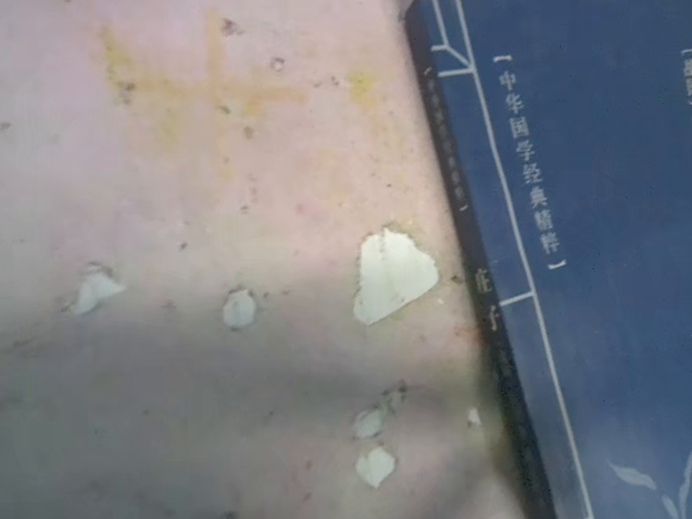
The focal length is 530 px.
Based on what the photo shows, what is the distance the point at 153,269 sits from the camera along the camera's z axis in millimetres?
105

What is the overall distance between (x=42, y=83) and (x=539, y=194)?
0.308 ft

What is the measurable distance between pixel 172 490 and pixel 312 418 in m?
0.025

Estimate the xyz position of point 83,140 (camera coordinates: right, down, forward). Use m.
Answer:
(-0.043, -0.019, 0.104)

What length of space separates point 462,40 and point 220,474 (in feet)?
0.306

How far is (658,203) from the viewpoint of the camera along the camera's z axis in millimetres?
120

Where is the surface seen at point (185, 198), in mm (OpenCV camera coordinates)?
(-28, -11, 107)

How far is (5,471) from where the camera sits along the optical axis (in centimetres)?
9.7

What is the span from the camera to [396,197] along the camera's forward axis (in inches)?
4.60

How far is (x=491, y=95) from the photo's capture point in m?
0.112

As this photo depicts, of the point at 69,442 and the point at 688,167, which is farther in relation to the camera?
the point at 688,167

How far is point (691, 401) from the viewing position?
0.389 ft

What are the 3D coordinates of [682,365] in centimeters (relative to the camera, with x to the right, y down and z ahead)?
(8.5, 2.6, 11.9)

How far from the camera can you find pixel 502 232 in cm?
11.0

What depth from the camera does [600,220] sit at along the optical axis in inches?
4.54

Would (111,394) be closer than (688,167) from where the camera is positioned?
Yes

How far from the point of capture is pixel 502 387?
0.117 m

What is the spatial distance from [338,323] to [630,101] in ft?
0.288

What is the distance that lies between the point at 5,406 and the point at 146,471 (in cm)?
2.3

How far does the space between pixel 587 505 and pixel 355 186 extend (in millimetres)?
83
